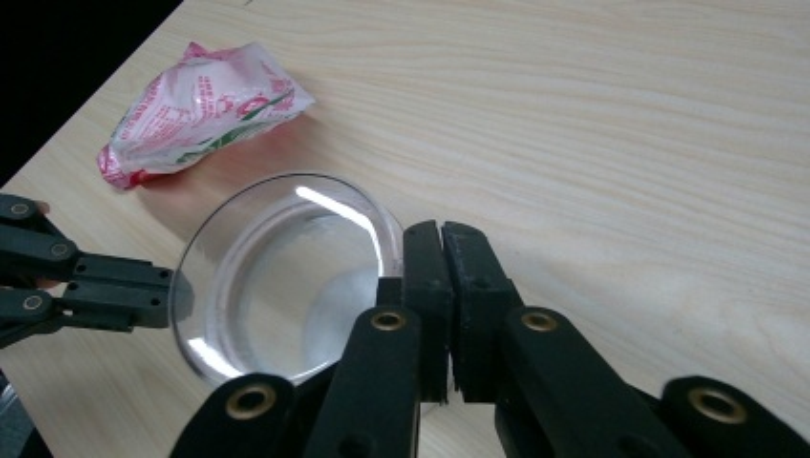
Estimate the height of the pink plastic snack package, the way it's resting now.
It's 5.5cm tall.
